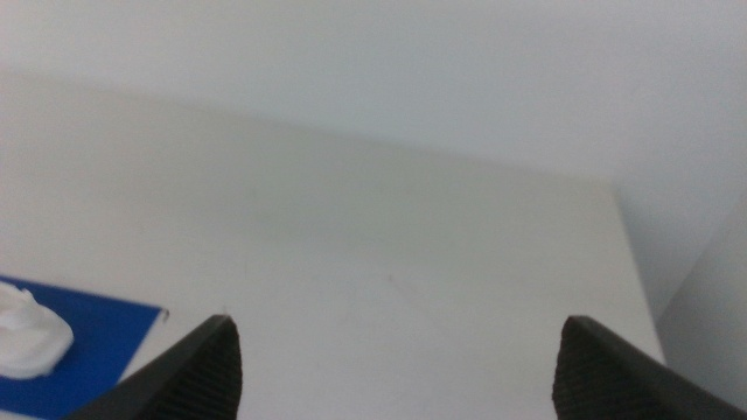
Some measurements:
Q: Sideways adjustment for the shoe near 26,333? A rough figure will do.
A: Lining my fingers up with the shoe near 26,333 takes a sideways move of 239 millimetres left.
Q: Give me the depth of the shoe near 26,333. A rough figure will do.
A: In this image, the depth of the shoe near 26,333 is roughly 355 millimetres.
